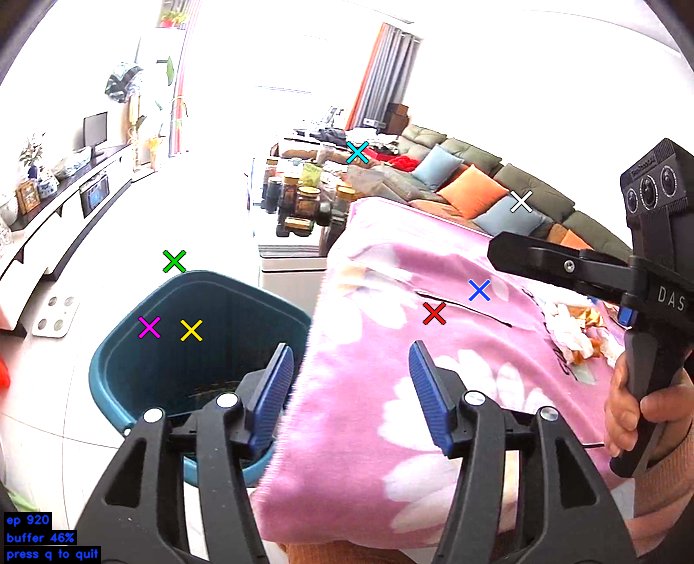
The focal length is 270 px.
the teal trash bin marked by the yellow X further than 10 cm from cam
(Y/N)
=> Y
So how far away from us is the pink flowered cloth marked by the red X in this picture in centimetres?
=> 21.7 cm
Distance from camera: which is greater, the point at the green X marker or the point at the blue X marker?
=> the point at the green X marker
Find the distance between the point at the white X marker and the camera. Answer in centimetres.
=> 137.4 cm
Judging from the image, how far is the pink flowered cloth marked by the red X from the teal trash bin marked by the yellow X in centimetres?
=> 25.1 cm
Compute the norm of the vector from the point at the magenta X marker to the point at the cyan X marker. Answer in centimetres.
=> 240.6 cm
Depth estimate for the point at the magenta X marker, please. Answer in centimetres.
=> 21.0 cm
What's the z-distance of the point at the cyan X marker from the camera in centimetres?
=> 226.7 cm
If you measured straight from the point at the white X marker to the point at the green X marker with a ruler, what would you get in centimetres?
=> 200.1 cm
